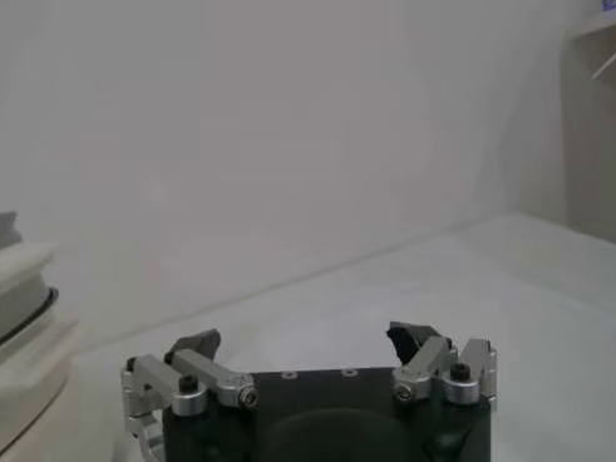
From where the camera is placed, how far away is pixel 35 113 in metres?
0.508

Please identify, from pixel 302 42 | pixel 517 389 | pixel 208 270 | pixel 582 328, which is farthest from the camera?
pixel 208 270

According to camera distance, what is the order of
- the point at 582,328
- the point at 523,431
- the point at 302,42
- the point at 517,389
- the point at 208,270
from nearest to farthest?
1. the point at 523,431
2. the point at 517,389
3. the point at 582,328
4. the point at 302,42
5. the point at 208,270

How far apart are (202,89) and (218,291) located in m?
0.285

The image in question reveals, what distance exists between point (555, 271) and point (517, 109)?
10.10 inches

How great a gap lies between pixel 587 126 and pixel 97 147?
2.172 ft

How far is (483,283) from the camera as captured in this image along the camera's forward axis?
0.440 meters

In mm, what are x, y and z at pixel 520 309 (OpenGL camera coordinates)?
(186, -69, -373)

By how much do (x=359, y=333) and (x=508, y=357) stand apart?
0.459 feet

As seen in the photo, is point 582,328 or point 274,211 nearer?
point 582,328

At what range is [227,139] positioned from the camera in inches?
21.49

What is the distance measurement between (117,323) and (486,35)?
651mm

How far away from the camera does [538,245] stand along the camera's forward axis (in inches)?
19.28

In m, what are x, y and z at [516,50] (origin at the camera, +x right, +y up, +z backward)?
(0.268, 0.232, -0.551)

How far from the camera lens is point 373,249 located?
61.1cm

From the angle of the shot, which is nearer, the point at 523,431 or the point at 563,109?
the point at 523,431

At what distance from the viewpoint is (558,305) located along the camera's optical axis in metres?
0.359

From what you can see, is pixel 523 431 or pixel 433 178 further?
pixel 433 178

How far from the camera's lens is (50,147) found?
1.701ft

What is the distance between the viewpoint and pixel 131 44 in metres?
0.503

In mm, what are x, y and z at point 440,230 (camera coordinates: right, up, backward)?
(193, 1, -615)

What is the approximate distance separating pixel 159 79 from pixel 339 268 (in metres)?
0.354

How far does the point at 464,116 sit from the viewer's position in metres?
0.569
